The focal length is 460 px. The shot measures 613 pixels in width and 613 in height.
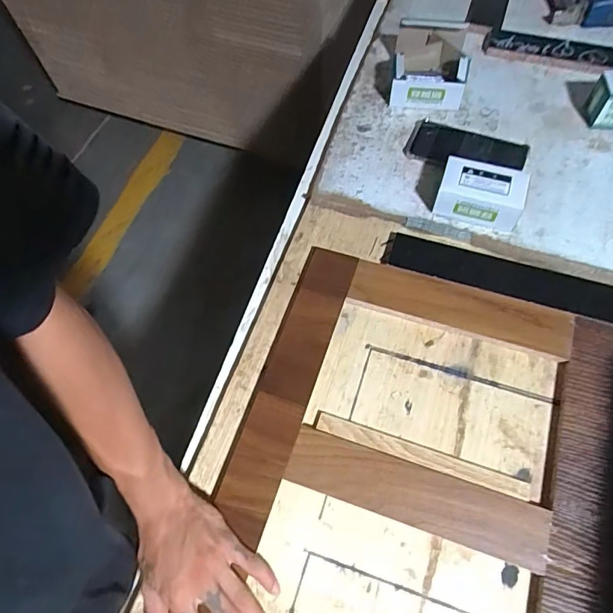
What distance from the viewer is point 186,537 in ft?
1.448

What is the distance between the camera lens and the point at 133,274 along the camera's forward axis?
1.878m

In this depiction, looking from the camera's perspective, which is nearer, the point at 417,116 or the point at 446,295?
the point at 446,295

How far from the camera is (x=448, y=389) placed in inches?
21.43

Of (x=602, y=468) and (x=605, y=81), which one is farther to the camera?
(x=605, y=81)

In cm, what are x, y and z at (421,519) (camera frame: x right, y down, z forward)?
(11.7, 21.7, 46.9)

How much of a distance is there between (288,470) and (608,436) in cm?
34.8

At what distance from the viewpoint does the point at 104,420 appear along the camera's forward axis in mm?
390

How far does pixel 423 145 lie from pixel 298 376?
411 mm

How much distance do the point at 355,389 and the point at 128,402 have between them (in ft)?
0.848

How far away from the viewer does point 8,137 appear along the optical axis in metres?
0.274

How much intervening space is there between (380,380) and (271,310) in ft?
0.542

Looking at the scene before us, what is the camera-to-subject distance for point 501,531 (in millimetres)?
461

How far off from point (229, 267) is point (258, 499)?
4.761 ft

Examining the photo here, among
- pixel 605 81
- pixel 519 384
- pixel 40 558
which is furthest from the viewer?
pixel 605 81

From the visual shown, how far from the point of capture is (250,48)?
1285mm

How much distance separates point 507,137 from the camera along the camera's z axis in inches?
27.94

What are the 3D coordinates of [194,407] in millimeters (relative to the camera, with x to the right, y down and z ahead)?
(-476, 428, 1958)

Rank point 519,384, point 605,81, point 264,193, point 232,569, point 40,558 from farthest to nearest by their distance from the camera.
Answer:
point 264,193 → point 605,81 → point 519,384 → point 232,569 → point 40,558

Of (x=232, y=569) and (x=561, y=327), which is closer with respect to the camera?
(x=232, y=569)

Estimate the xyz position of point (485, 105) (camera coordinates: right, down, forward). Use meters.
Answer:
(0.289, -0.324, 0.742)

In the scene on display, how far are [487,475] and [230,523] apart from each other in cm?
27.6

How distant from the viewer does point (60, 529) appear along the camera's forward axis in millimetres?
298
